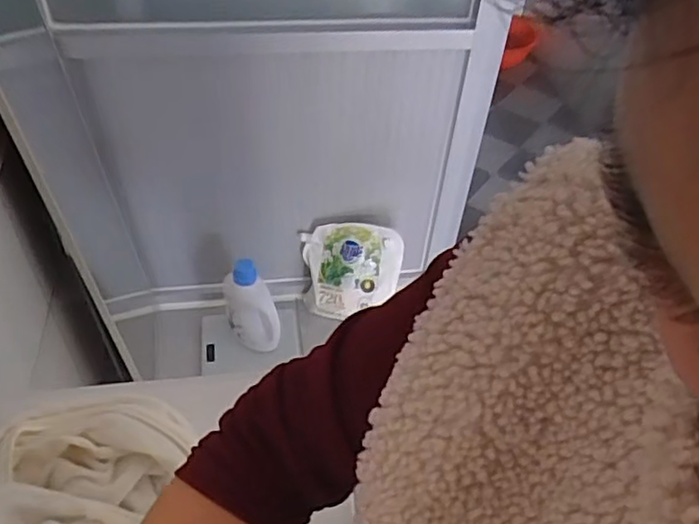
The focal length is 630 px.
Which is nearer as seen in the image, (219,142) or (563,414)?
(563,414)

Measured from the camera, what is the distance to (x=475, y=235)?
0.274 metres

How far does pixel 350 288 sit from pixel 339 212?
0.723 ft

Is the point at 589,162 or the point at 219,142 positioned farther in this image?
the point at 219,142

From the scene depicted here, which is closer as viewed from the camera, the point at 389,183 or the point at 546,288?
the point at 546,288

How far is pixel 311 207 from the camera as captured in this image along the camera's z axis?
1796 mm

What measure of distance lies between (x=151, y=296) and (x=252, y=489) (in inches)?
62.82

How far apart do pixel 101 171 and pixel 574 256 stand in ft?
4.995

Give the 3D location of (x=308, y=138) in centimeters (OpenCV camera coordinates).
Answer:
(-10.4, -31.8, 162.1)

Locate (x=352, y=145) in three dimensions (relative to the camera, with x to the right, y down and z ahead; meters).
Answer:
(0.009, -0.307, 1.667)

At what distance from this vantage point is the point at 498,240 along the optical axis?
0.265m

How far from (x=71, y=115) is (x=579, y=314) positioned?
1.431 m

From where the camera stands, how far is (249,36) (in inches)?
52.99

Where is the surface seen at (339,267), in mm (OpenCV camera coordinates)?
(-29, 15, 1810)

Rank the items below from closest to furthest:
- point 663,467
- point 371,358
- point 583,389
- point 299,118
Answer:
1. point 663,467
2. point 583,389
3. point 371,358
4. point 299,118

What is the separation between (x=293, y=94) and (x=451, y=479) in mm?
1325

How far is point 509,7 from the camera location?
57.79 inches

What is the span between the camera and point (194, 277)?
6.141 ft

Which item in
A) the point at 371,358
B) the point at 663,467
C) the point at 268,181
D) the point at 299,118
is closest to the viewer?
the point at 663,467

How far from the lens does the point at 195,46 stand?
132.6cm

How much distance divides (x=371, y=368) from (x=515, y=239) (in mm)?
125

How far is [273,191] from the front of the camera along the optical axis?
1.741 metres

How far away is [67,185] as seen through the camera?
1.551m
